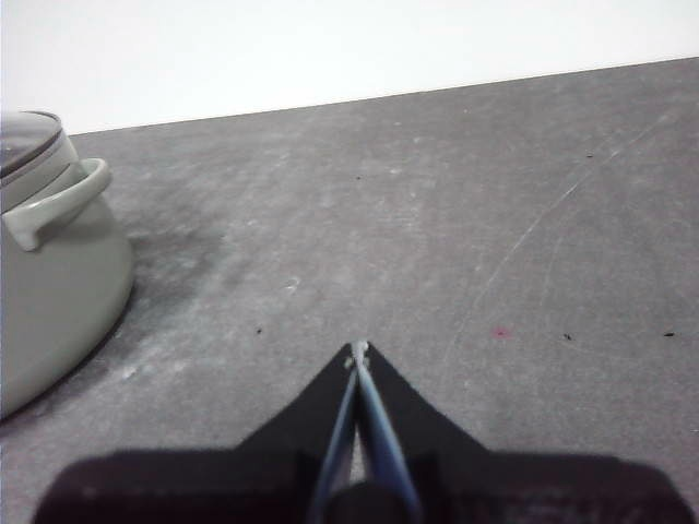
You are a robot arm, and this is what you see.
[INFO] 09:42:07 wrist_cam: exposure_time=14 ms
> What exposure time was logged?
14 ms
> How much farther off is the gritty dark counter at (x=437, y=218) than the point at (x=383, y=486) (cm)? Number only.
33.5
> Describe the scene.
A worn, dark grey surface with scratches, small dark specks and a pinkish-red spot fills most of the view. A pale greenish-grey pot with a side handle and a lid is partly visible at the left edge. The background is plain white, and the gripper's dark fingers reach in from the bottom.
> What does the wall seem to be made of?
It's too plain and overexposed to tell; it just looks like a smooth white surface.
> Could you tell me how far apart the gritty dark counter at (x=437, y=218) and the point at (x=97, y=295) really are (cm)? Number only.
26.3
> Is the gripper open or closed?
It looks closed, with its fingertips meeting.
